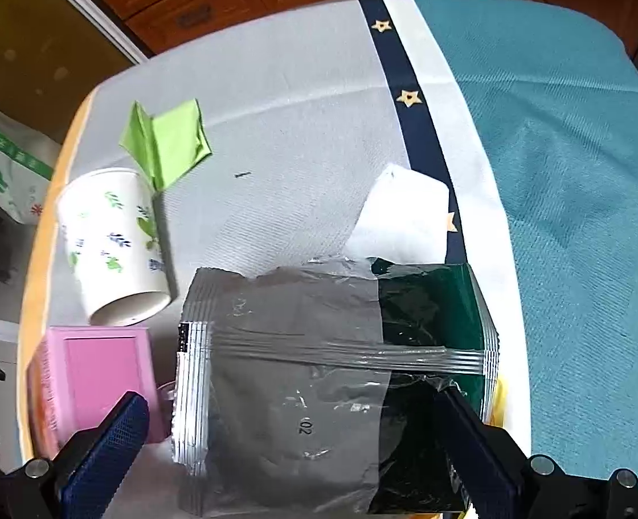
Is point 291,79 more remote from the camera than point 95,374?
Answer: Yes
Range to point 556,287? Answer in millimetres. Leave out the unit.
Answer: 154
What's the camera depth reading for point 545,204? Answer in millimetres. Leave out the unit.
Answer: 167
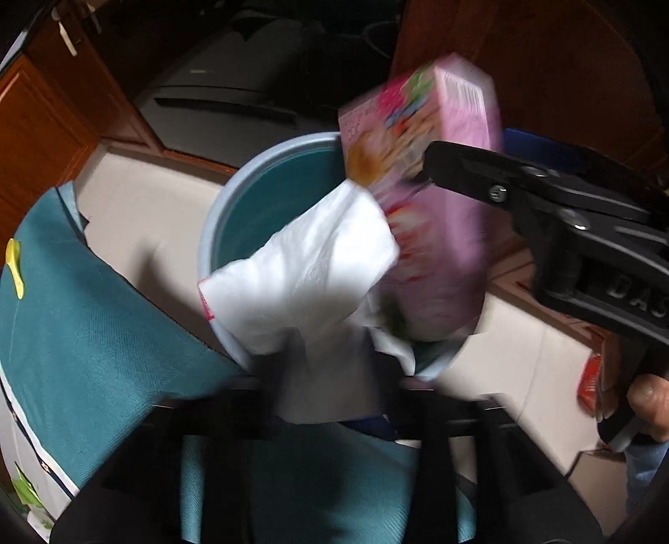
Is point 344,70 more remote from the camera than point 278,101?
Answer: No
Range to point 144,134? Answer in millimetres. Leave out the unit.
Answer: 501
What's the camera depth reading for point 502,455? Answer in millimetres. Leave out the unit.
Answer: 44
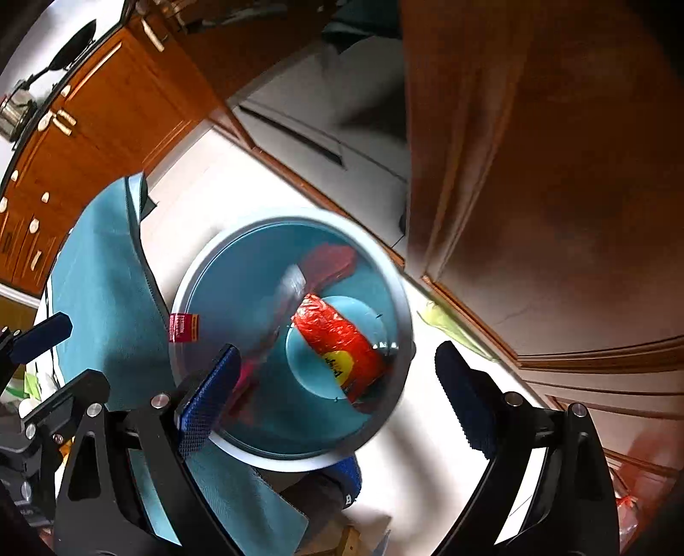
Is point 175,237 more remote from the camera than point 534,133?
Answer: Yes
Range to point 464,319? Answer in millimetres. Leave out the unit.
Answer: 462
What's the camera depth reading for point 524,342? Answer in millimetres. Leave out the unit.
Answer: 327
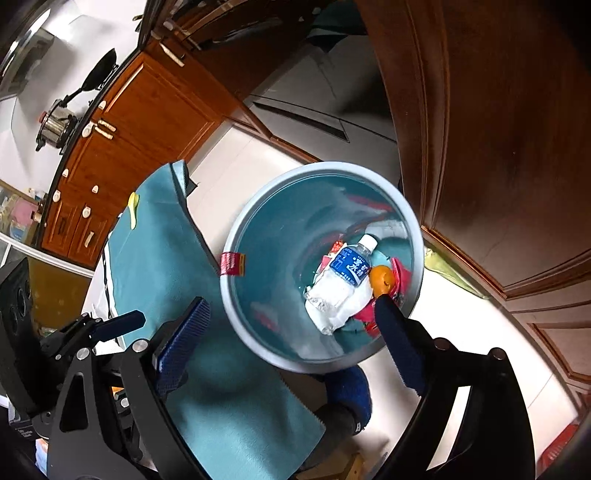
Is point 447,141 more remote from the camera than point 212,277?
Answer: No
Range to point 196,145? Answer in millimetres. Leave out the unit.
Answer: 1131
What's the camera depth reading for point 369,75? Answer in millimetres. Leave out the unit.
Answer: 194
